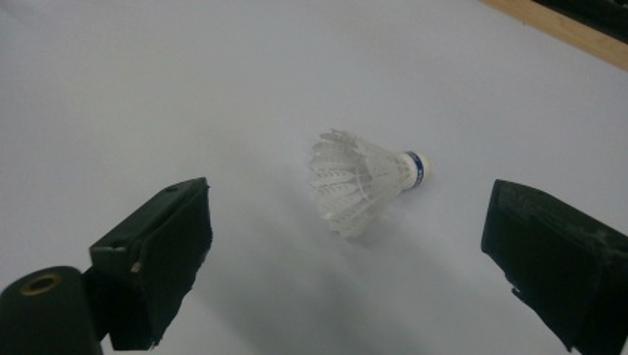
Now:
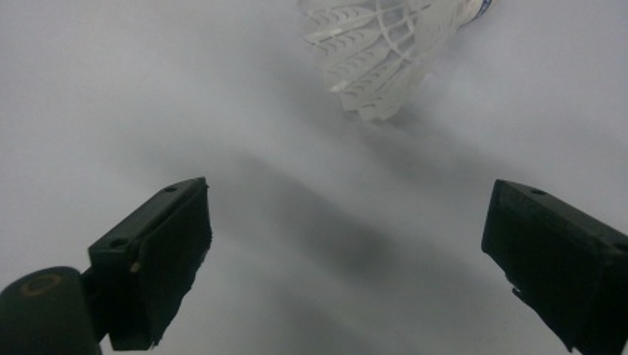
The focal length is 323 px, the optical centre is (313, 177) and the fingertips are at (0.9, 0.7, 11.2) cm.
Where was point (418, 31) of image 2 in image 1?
[375, 186]
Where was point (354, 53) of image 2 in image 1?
[340, 197]
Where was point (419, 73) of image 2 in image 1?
[380, 214]
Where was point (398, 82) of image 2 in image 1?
[366, 217]
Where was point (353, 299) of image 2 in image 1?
out of view
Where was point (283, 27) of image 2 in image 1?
[297, 175]
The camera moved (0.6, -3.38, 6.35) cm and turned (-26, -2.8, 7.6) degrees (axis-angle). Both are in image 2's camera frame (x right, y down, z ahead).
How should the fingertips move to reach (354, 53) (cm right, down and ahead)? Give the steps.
Match in image 1: (340, 197)
Lens distortion: small
With the camera's turn undone = (340, 197) rotated by (26, 2.8, -7.6) degrees = (351, 38)
Shift in y = 38 - 53 = -15 px
Pixels from centre = 38 - 177 = -139 px
Depth = (focal length × move down - pixels from centre × move ahead) / shift = (323 × (-3.38) - (-139) × 6.35) / (-15) = (-1091.74 - (-882.65)) / (-15) = -209.09 / (-15) = 13.9 cm
Right of the camera = (x - centre x) × depth / focal length = (354 - 313) × 13.9 / 323 = 1.8 cm
Down from the camera = (y - centre y) × depth / focal length = (53 - 177) × 13.9 / 323 = -5.3 cm
Offset = (right, down, depth) - fingertips = (1.8, -5.3, 13.9) - (0.9, 0.7, 11.2) = (0.9, -6.0, 2.7) cm
Would closing now pinch that exact spot? no
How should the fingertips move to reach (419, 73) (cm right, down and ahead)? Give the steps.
Match in image 1: (380, 214)
Lens distortion: small
With the camera's turn undone = (380, 214) rotated by (26, 2.8, -7.6) degrees = (396, 51)
Shift in x = 396 - 419 = -23 px
Pixels from centre = 396 - 313 = 83 px
Depth = (focal length × move right - pixels from centre × move ahead) / shift = (323 × 0.6 - 83 × 6.35) / (-23) = (193.8 - 527.05) / (-23) = -333.25 / (-23) = 14.5 cm
Right of the camera = (x - centre x) × depth / focal length = (419 - 313) × 14.5 / 323 = 4.8 cm
Down from the camera = (y - centre y) × depth / focal length = (73 - 177) × 14.5 / 323 = -4.7 cm
Offset = (right, down, depth) - fingertips = (4.8, -4.7, 14.5) - (0.9, 0.7, 11.2) = (3.9, -5.4, 3.3) cm
Would closing now pinch that exact spot? no
